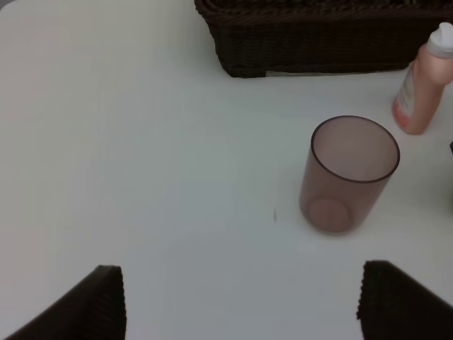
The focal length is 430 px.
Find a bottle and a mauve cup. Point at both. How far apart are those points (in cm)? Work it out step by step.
Bottle: at (429, 72), depth ≈ 41.9 cm
Mauve cup: at (352, 161), depth ≈ 37.7 cm
Offset in the image plane ≈ 12.2 cm
Depth offset = 41.9 - 37.7 = 4.2 cm
Total distance = √(offset in the image plane² + depth offset²) = √(12.2² + 4.2²) = 12.9 cm
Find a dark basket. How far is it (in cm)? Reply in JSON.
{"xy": [262, 35], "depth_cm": 46.7}
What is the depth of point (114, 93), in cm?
51.0
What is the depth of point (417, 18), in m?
0.456
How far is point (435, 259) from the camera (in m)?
0.390
